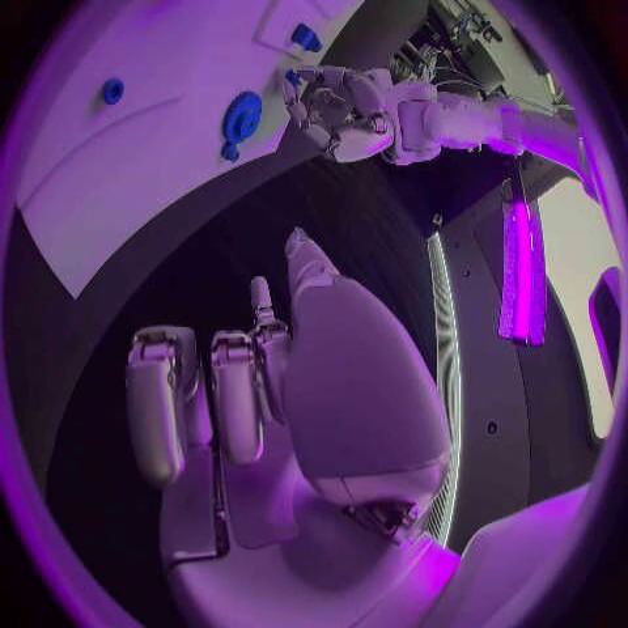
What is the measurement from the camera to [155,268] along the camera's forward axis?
20.8 centimetres

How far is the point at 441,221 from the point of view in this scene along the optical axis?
92.48 inches

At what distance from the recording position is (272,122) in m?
0.226

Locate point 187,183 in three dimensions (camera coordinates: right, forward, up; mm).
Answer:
(-154, 167, 131)

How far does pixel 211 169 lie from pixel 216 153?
0.069ft

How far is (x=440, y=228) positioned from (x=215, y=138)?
345.7 centimetres

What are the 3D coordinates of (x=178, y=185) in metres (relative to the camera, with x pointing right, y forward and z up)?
(-0.157, 0.154, 0.124)

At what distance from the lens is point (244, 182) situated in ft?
1.049

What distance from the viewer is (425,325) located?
5.642 feet

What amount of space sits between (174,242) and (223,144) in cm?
14.5

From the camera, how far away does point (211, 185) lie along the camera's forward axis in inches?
9.54

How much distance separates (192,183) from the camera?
17.5cm

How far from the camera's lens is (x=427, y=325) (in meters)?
1.743

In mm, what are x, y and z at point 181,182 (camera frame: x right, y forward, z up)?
(-155, 156, 127)

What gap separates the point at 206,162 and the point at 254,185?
20.4 cm

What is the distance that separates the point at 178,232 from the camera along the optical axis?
223mm
